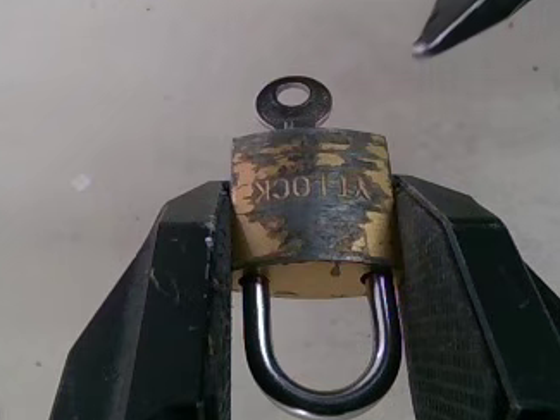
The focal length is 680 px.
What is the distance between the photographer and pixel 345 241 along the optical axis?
3.53 inches

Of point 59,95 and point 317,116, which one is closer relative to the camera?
point 317,116

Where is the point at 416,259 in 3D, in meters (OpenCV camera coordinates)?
(0.017, 0.006, 0.088)

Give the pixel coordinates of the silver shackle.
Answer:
(323, 358)

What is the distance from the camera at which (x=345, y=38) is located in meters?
0.228

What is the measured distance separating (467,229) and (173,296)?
0.109 ft

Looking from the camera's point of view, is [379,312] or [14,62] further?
[14,62]

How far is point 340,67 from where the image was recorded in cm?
22.0

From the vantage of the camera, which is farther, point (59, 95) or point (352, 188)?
point (59, 95)

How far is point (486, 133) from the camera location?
0.671ft

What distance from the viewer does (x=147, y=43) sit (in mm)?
228

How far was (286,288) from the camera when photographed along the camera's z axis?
9.7cm

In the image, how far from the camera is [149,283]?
0.235 ft

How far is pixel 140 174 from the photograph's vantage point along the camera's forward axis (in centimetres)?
19.6

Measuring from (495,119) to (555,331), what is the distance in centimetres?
15.2

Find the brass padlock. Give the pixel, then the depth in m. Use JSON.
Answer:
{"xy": [312, 210], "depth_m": 0.091}

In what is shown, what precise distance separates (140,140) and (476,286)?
0.495 feet

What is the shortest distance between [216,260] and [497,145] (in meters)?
0.144

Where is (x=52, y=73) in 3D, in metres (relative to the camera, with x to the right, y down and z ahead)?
(-0.076, -0.046, 0.219)

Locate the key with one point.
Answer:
[290,100]
